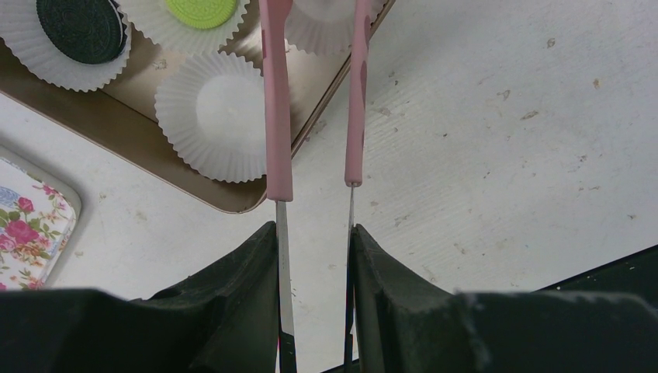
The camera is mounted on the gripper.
The dark cookie stays where it is. Does the brown box at pixel (108, 114) need to move up or down in the image to get there?
up

From the camera's view, does the gripper sit left or right of the brown box at pixel (108, 114)?
right

Along the horizontal axis, does the dark cookie sit right of the gripper? True or false?
false

